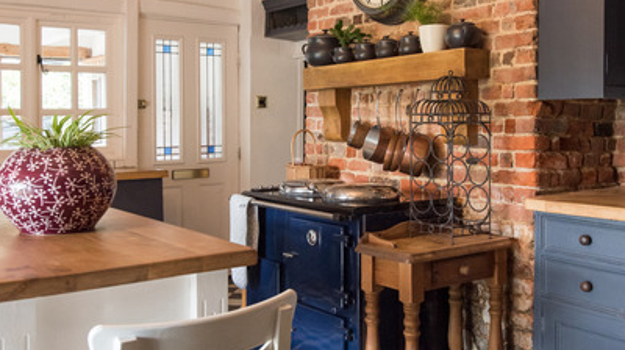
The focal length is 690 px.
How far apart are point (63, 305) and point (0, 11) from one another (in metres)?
4.07

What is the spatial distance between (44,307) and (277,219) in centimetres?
195

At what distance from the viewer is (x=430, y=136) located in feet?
11.8

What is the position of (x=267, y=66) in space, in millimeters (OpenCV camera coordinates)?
(-413, -1012, 6410)

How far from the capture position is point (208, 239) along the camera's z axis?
2.14m

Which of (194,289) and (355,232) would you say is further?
(355,232)

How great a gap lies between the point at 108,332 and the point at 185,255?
0.55 metres

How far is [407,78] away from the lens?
3.44 metres

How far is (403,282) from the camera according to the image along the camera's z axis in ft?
9.32

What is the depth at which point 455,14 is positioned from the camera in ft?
11.4

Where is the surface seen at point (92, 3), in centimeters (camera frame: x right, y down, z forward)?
(-176, -138, 554)

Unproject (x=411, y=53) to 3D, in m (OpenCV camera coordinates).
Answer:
(0.50, -0.62, 3.49)

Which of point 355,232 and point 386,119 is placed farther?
point 386,119

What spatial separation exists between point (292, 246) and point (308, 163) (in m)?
1.08

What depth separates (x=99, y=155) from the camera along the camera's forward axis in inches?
88.3

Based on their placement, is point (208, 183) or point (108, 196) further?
point (208, 183)

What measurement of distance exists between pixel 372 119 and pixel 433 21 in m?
0.77

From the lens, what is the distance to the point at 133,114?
574cm

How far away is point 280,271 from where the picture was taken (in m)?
3.65

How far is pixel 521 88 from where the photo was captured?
3132 mm

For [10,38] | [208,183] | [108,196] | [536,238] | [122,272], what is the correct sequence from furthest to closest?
[208,183], [10,38], [536,238], [108,196], [122,272]

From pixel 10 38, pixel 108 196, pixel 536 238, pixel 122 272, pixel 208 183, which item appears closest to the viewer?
pixel 122 272

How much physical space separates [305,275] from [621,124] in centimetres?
174
